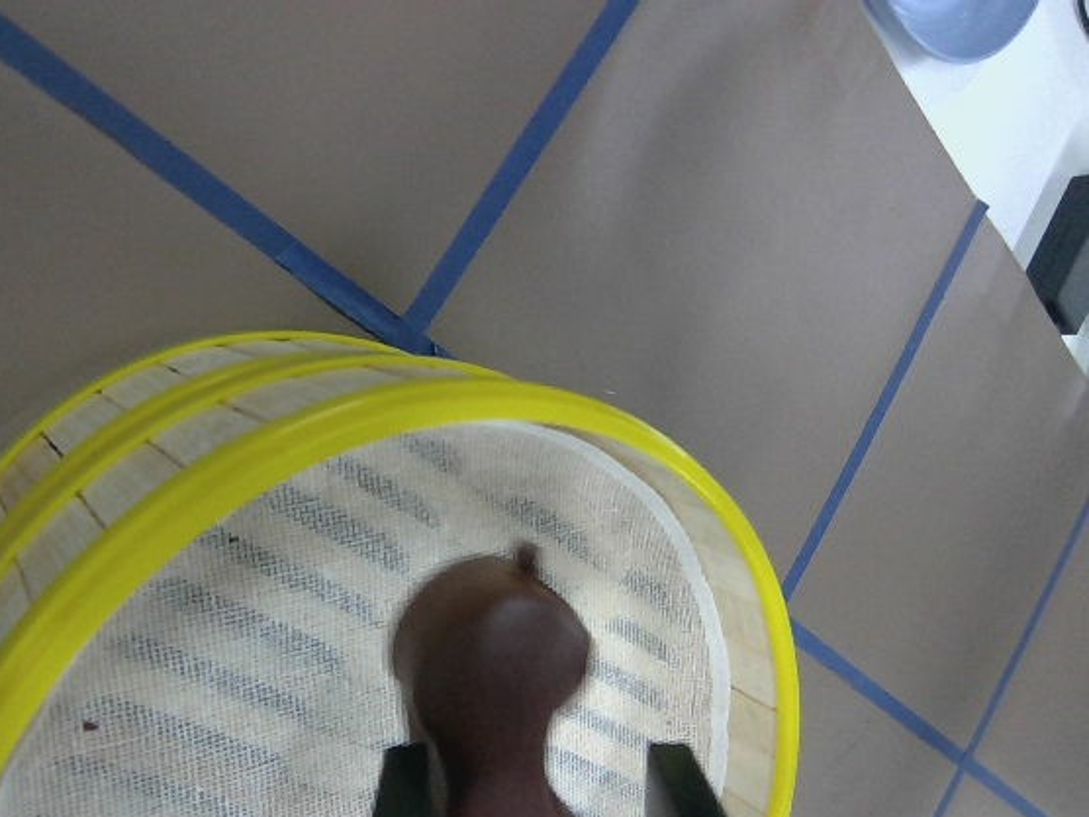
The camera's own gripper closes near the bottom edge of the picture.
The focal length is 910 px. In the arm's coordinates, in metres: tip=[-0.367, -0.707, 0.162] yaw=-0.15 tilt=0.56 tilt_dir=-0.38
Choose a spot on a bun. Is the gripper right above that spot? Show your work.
Bun: at (490, 704)
Spot straight below the gripper: (534, 796)
Error right in the image: about -0.007 m
Error up in the image: about 0.019 m
Image right, in the arm's axes = (cos(yaw), sin(yaw)) = (cos(-0.15), sin(-0.15)) = (0.989, -0.149)
Image up, in the arm's axes = (-sin(yaw), cos(yaw)) = (0.149, 0.989)
Move = error right * image right + error up * image up = -0.007 * (0.989, -0.149) + 0.019 * (0.149, 0.989) = (-0.004, 0.020) m
Goal = tip + move = (-0.367, -0.707) + (-0.004, 0.020) = (-0.371, -0.687) m
Distance to move = sqrt((-0.004)^2 + 0.020^2) = 0.02040 m
Lined up (within 0.02 m)? 0.02040 >= 0.02, so no
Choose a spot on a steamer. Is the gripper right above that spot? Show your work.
Steamer: at (326, 420)
Spot straight below the gripper: (534, 796)
Error right in the image: about -0.019 m
Error up in the image: about 0.064 m
Image right, in the arm's axes = (cos(yaw), sin(yaw)) = (cos(-0.15), sin(-0.15)) = (0.989, -0.149)
Image up, in the arm's axes = (-sin(yaw), cos(yaw)) = (0.149, 0.989)
Move = error right * image right + error up * image up = -0.019 * (0.989, -0.149) + 0.064 * (0.149, 0.989) = (-0.009, 0.066) m
Goal = tip + move = (-0.367, -0.707) + (-0.009, 0.066) = (-0.376, -0.641) m
Distance to move = sqrt((-0.009)^2 + 0.066^2) = 0.067 m
Lined up (within 0.02 m)? 0.067 >= 0.02, so no
